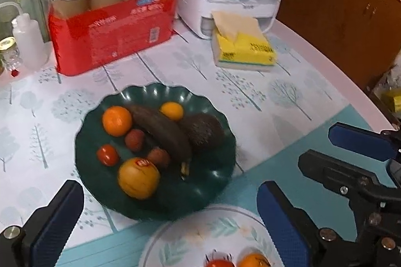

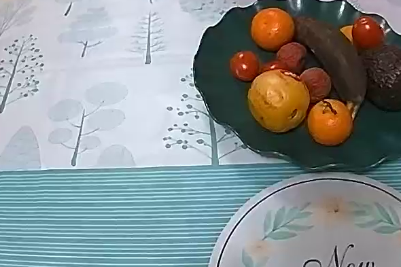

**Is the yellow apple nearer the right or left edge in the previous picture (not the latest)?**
left

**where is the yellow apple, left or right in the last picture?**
right

